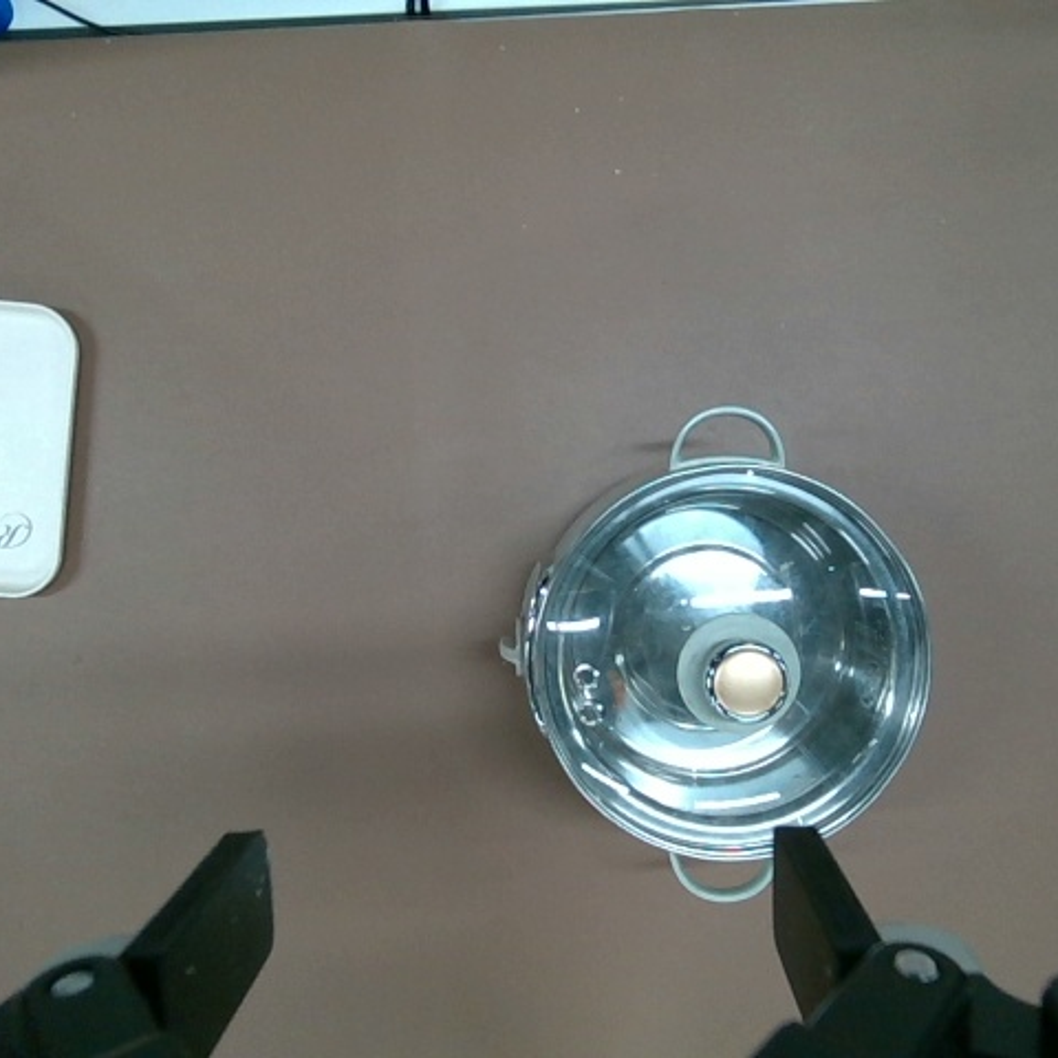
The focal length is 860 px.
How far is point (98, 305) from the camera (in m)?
0.636
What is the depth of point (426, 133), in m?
0.633
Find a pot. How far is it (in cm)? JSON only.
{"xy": [717, 649], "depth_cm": 46.8}
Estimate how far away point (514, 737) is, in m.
0.643
